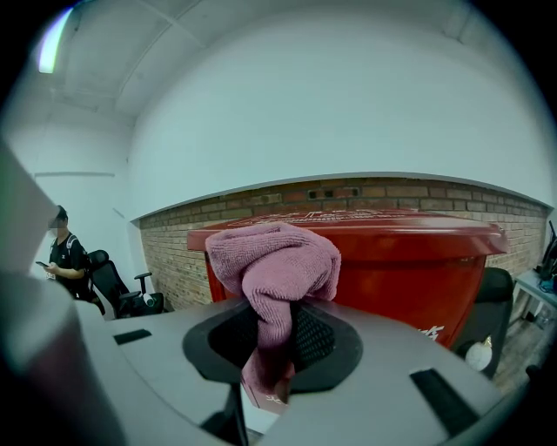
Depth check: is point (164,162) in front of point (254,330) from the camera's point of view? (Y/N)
N
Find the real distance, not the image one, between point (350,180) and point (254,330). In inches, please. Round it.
25 in or so.
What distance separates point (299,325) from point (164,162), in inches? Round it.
They're about 50 in apart.
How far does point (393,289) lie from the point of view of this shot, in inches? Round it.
3 in or so.
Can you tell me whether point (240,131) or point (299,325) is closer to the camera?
Point (299,325), by the look of it.
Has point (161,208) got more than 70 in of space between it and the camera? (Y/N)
N
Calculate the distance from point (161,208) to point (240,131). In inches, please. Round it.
Close to 34 in.
